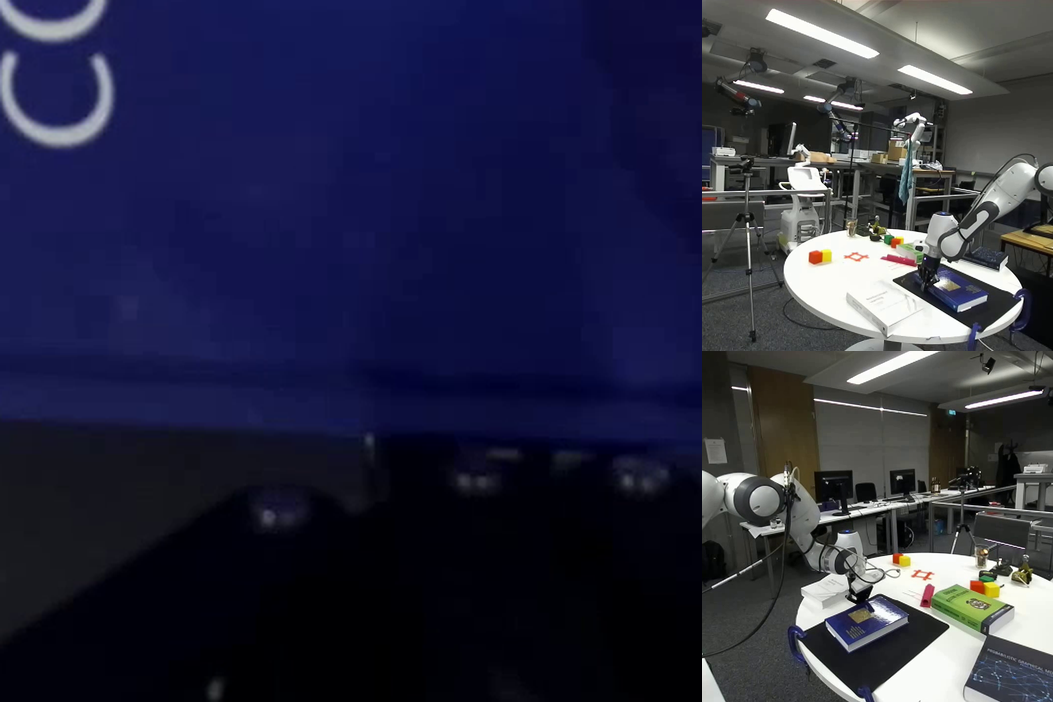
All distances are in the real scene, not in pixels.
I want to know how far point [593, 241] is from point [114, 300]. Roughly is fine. about 5 cm
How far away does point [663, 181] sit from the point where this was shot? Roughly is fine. about 12 cm
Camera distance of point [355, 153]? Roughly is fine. about 12 cm
